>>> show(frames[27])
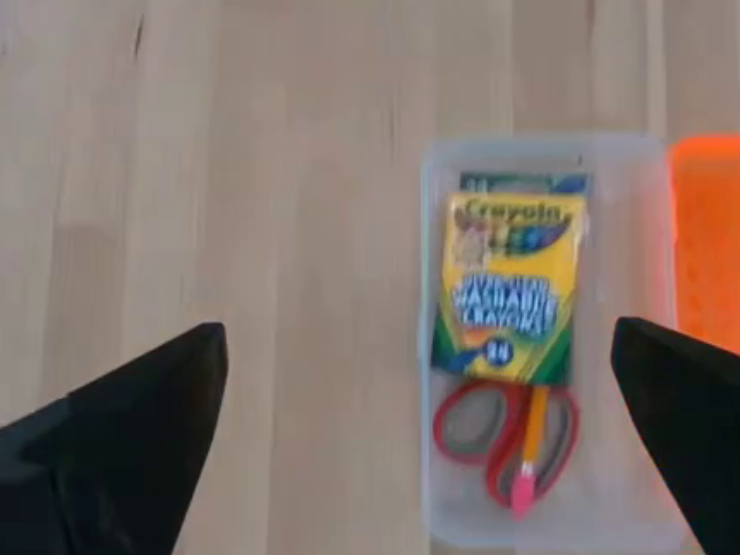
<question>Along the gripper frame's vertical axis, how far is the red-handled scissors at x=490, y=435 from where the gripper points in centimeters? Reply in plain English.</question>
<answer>The vertical component of the red-handled scissors at x=490, y=435's offset from the gripper axis, in the wrist image, is 14.8 centimetres down.</answer>
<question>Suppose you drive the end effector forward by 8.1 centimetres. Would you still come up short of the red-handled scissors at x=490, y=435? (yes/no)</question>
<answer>yes</answer>
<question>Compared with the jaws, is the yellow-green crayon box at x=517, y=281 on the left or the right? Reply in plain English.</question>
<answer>Relative to my fingers, the yellow-green crayon box at x=517, y=281 is on my right.</answer>
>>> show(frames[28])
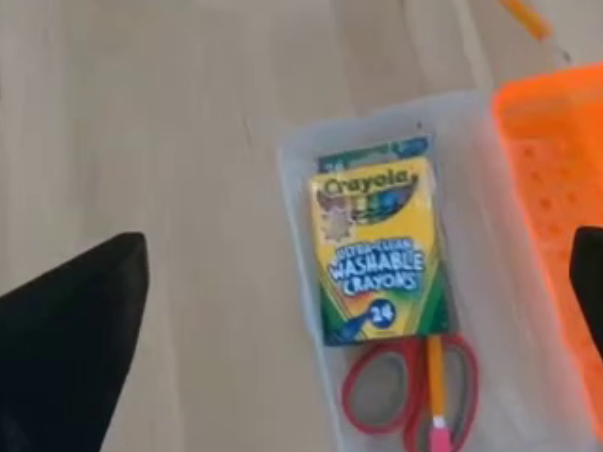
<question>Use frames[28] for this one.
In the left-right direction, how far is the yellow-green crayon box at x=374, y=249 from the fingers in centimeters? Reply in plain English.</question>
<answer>The sideways correction needed to align the end effector with the yellow-green crayon box at x=374, y=249 is 2.6 centimetres right.</answer>
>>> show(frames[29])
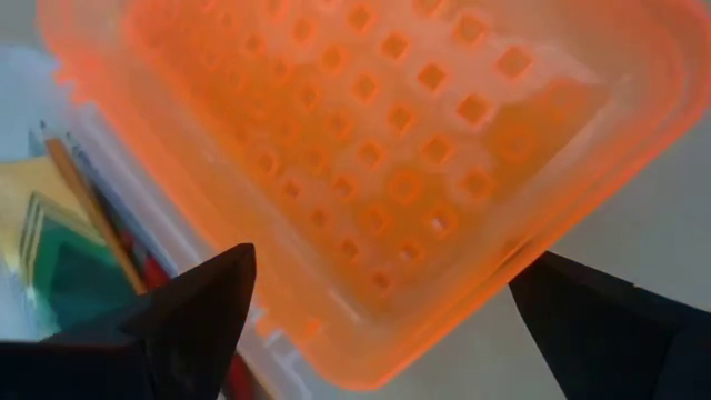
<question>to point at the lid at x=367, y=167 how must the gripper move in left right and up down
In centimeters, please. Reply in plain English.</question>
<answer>Before approaching the lid at x=367, y=167, the arm must first move 0.5 centimetres left and 1.9 centimetres up.</answer>
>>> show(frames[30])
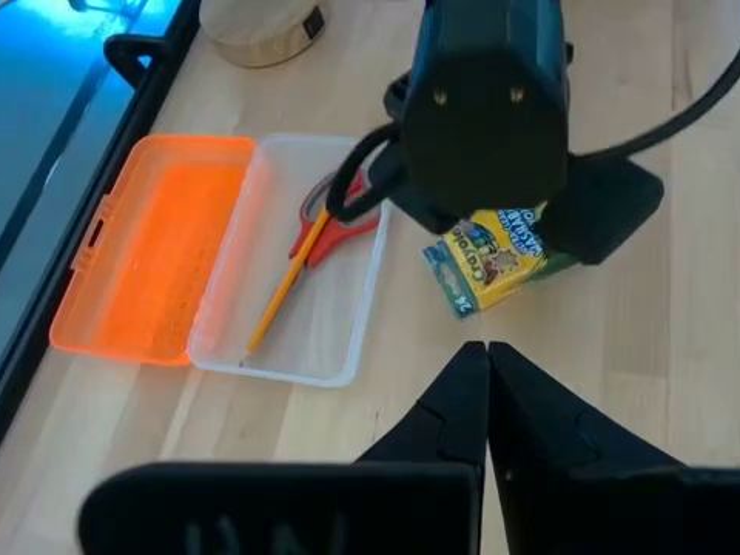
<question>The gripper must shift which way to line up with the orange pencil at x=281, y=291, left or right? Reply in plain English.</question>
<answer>In this image, the orange pencil at x=281, y=291 sits on the gripper's left.</answer>
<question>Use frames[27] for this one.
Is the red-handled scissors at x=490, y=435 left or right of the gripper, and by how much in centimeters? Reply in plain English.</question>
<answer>I need to move sideways to line up with the red-handled scissors at x=490, y=435, and the move is 5.5 centimetres right.</answer>
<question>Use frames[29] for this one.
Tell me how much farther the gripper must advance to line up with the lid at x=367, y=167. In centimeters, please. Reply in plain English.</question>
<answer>Along where the gripper points, the separation between its tips and the lid at x=367, y=167 is 3.7 centimetres.</answer>
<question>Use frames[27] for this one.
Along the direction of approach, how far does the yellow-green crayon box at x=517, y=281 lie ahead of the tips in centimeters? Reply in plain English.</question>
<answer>The gripper's remaining advance to be level with the yellow-green crayon box at x=517, y=281 is 16.6 centimetres.</answer>
